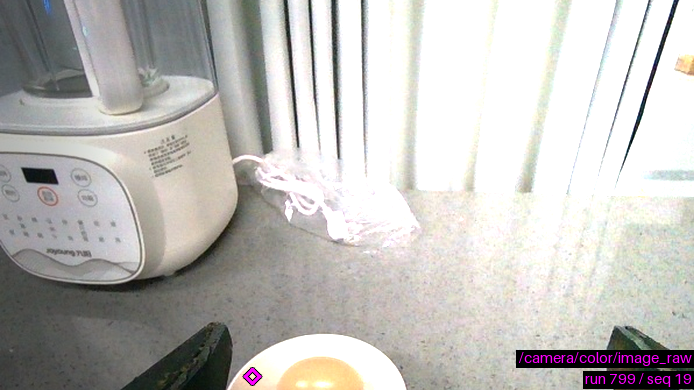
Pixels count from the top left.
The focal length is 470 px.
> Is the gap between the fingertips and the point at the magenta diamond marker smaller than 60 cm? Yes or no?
Yes.
